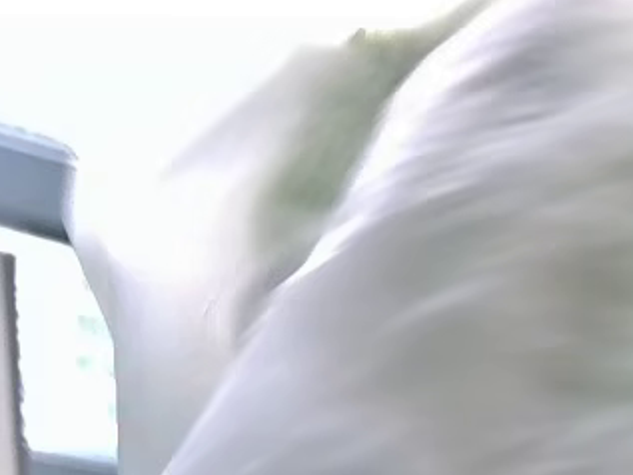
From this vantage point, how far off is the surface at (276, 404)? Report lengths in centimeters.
about 9cm
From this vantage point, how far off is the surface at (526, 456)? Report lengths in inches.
about 3in
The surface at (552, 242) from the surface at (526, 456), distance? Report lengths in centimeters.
about 3cm
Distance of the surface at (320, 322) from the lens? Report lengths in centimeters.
about 10cm
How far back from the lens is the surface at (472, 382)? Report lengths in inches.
about 3in
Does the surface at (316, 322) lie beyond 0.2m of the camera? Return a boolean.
false
